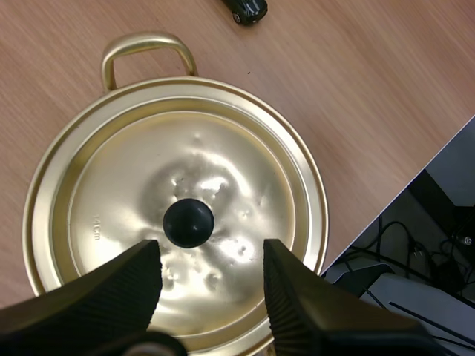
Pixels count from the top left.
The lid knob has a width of 2.8 cm.
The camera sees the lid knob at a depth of 15.4 cm.
